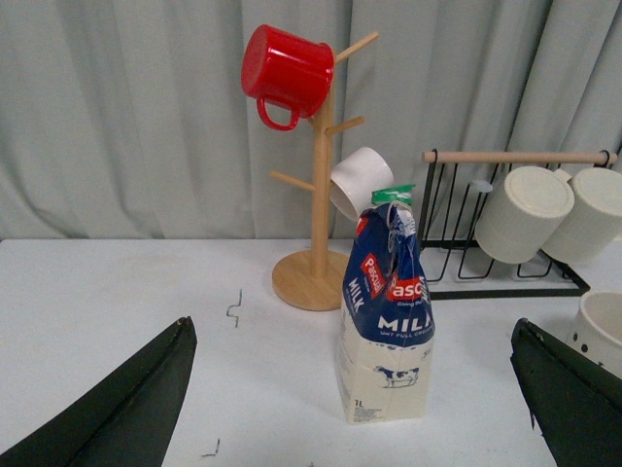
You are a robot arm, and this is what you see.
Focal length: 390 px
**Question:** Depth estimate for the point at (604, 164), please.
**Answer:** Its depth is about 19.3 inches.

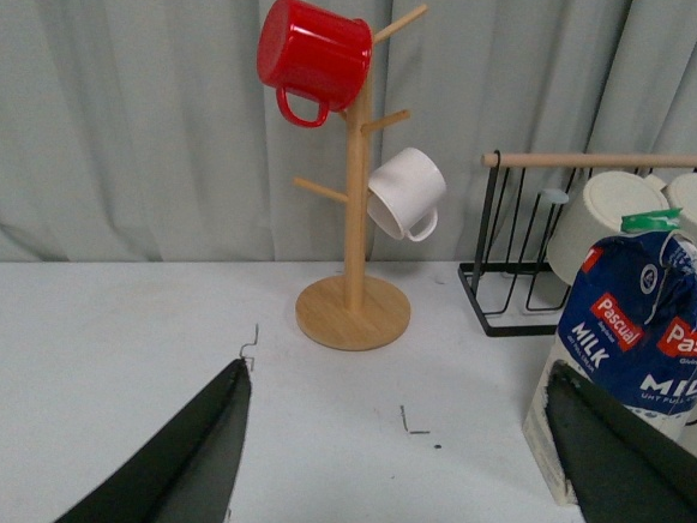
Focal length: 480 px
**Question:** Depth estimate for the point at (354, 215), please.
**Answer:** Its depth is about 18.2 inches.

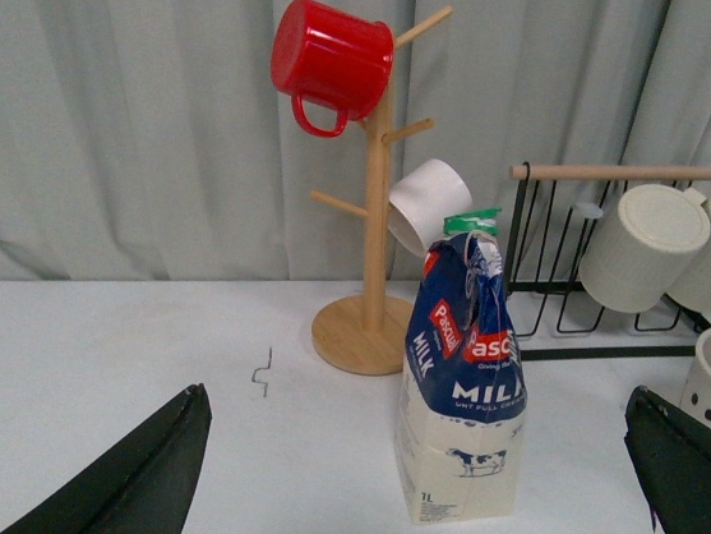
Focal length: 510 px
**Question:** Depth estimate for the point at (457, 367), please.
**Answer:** Its depth is about 10.9 inches.

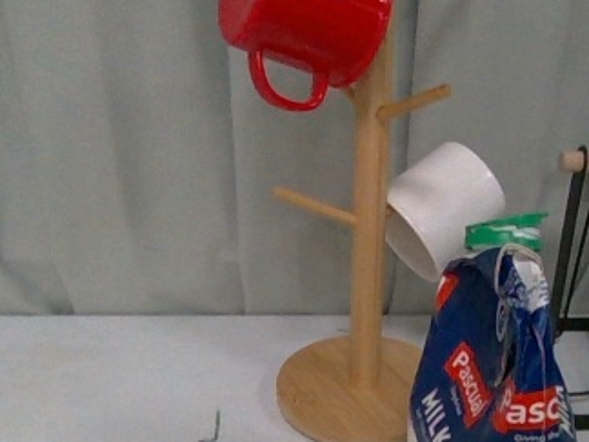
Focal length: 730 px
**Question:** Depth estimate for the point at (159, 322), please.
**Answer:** Its depth is about 24.6 inches.

